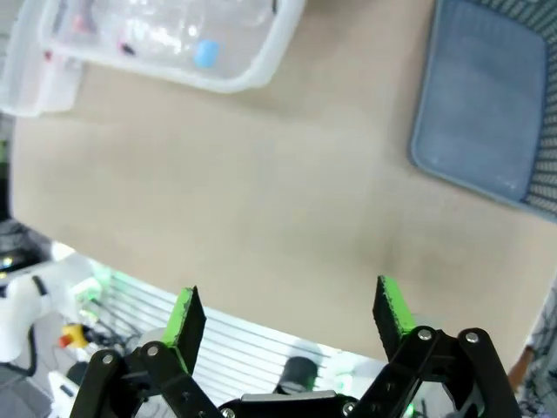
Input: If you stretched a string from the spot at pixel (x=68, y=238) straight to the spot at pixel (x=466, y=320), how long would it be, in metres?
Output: 0.786 m
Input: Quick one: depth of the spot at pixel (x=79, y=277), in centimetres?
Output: 70.5 cm
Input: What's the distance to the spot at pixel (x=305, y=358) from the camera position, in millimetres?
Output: 649 mm
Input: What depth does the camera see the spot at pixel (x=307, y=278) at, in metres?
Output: 0.469 m
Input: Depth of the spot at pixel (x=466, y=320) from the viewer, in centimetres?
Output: 41.6 cm
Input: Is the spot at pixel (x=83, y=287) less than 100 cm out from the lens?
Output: yes
